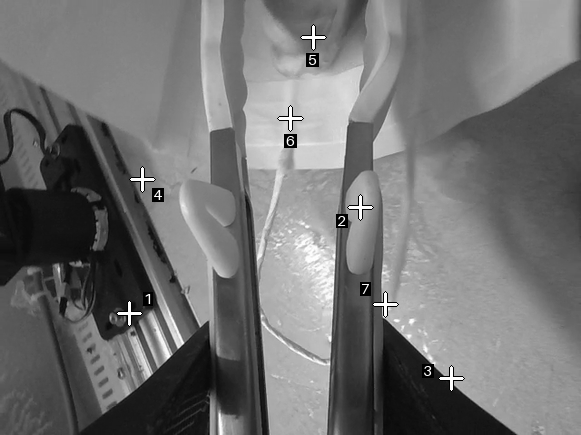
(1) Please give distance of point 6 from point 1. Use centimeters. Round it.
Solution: 20
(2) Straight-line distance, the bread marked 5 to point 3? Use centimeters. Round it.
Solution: 18
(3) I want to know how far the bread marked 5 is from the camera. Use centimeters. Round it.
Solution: 16
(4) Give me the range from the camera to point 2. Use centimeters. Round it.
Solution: 8
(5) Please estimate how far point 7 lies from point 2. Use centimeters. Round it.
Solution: 14
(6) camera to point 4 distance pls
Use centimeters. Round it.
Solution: 30
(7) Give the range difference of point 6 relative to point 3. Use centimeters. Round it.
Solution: 4
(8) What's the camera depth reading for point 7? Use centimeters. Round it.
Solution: 20
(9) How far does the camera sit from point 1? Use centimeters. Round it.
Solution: 29
